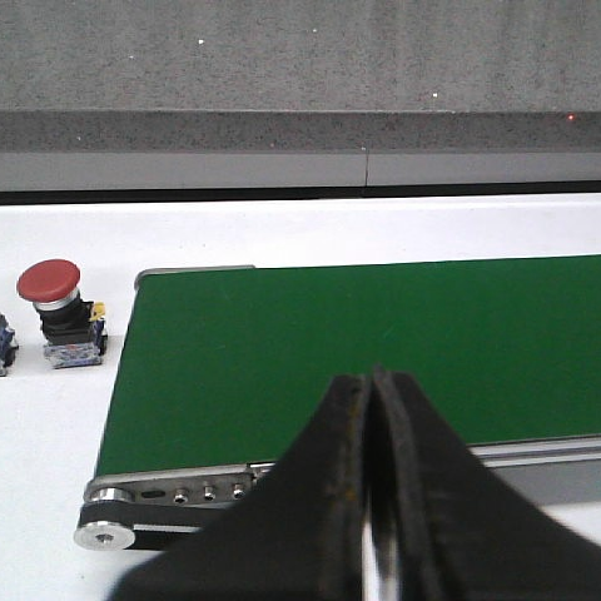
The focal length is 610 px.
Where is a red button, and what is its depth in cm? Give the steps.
Pixel: (49, 281)
Endpoints: (18, 281), (78, 281)
Size in the image = 78 - 18 = 60 px
True size: about 3.8 cm
Depth = focal length * true size / size in the image = 610 * 3.8 / 60 = 38.6 cm
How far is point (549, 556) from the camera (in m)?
0.062
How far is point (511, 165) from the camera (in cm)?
61.3
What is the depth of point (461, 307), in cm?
40.6
